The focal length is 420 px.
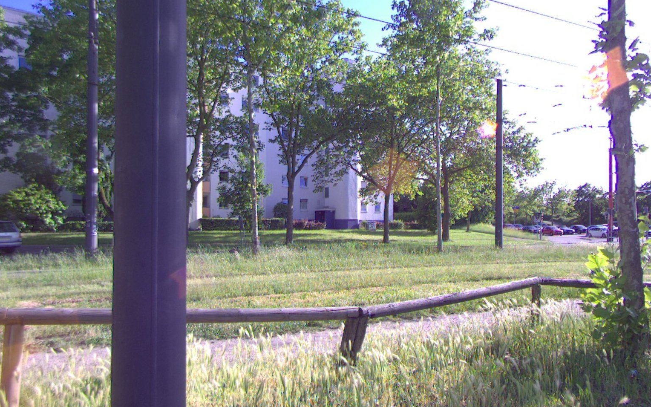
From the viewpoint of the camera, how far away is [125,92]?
1787 mm

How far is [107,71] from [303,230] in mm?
36599

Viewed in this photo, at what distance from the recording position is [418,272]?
33.4ft

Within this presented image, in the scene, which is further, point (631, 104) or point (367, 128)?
point (367, 128)

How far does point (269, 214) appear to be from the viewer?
50.1 metres

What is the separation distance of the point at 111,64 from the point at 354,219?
2008 inches

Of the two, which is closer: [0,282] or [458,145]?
[0,282]

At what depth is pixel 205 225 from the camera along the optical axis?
40.3 m

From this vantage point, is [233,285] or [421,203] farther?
[421,203]

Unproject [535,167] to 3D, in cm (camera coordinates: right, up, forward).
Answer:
(1675, 274, 3395)

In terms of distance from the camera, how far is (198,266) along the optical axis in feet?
35.9

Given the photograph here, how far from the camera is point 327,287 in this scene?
27.4 feet

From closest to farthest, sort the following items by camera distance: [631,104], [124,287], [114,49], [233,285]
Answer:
[114,49] < [631,104] < [124,287] < [233,285]

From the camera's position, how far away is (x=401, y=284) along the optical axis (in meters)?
8.70

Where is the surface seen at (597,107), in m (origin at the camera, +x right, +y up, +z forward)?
(2.96, 1.00, 4.67)

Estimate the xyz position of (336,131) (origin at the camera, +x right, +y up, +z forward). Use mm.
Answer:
(756, 4932, 30097)

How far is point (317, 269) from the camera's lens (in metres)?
11.5

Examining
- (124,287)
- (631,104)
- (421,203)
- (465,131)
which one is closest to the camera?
(631,104)

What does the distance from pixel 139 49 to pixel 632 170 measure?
4.70 metres

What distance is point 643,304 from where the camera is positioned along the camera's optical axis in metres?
4.44

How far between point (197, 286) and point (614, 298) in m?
6.46

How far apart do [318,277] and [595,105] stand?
6.08m

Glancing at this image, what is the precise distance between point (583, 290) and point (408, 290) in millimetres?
3530
